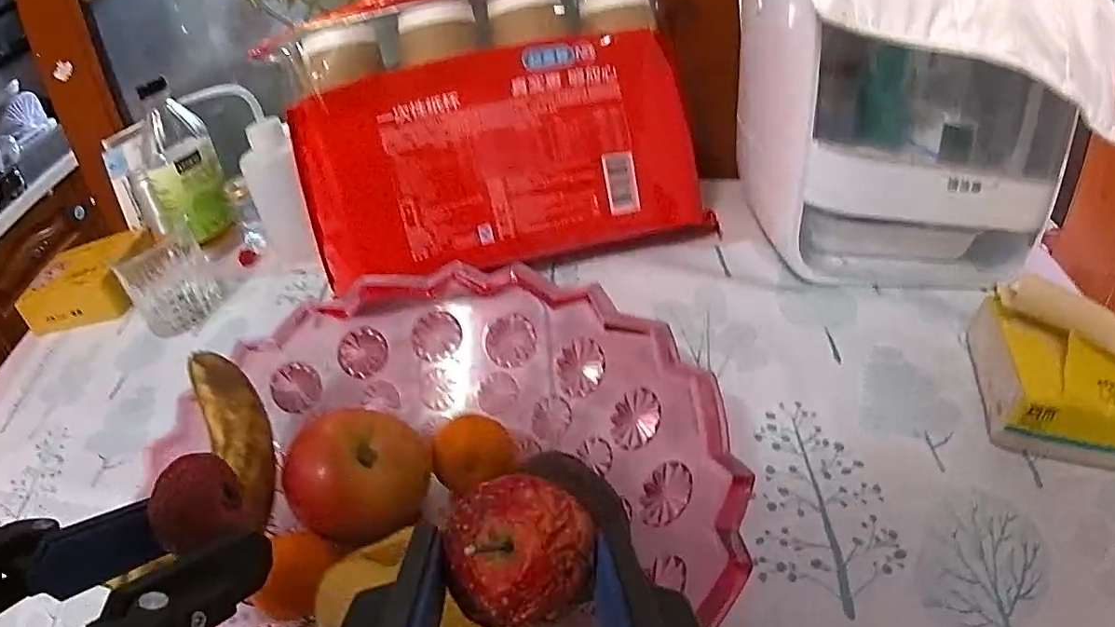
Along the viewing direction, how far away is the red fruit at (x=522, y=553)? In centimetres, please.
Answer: 10.5 cm
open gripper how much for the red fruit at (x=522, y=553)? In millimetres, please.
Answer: 31 mm
